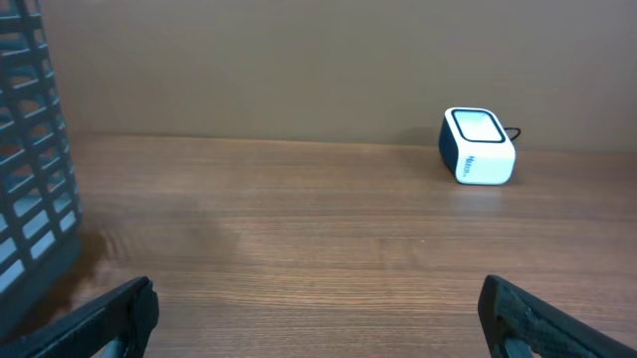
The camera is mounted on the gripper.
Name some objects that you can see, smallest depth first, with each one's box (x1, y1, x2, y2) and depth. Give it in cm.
gray plastic basket: [0, 0, 81, 337], 27.2 cm
white cube speaker: [439, 107, 516, 185], 48.6 cm

